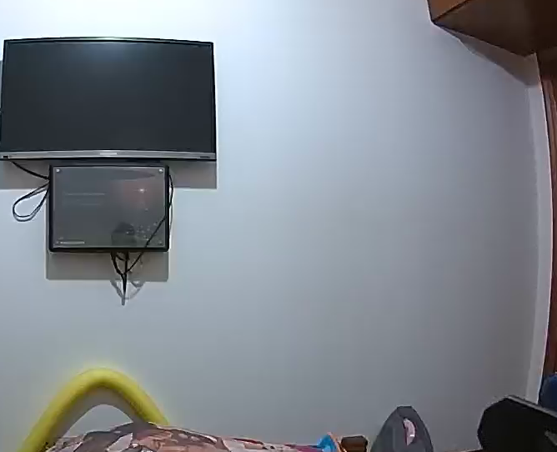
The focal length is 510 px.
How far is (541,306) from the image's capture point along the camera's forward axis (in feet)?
7.808

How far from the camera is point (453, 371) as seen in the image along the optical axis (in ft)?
7.196

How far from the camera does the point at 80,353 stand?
1608 mm

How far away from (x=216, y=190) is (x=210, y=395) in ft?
2.425

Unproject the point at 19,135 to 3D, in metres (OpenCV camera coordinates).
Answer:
(-0.817, -0.327, 1.509)

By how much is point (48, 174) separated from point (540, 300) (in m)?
2.329

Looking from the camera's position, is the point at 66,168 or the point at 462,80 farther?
the point at 462,80

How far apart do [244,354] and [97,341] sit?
538 millimetres

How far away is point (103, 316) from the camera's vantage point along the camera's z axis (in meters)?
1.645

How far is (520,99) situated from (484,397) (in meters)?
1.486

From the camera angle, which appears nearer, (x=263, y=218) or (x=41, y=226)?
(x=41, y=226)

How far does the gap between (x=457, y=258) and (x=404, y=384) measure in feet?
1.951

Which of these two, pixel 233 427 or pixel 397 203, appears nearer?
pixel 233 427

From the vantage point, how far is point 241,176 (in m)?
1.848

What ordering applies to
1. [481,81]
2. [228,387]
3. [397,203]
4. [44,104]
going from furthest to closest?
[481,81] > [397,203] > [228,387] > [44,104]

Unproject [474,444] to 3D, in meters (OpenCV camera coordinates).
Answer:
(1.034, 0.990, 2.256)

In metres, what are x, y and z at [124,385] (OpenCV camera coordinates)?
(-0.518, 0.543, 1.626)

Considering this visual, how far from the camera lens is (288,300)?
1.894 metres

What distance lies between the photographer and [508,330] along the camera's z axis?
2.332 meters

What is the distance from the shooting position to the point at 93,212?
1.579m

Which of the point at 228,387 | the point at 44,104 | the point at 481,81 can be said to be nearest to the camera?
the point at 44,104

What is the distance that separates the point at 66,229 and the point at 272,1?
1217 mm

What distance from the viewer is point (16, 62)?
1.518m
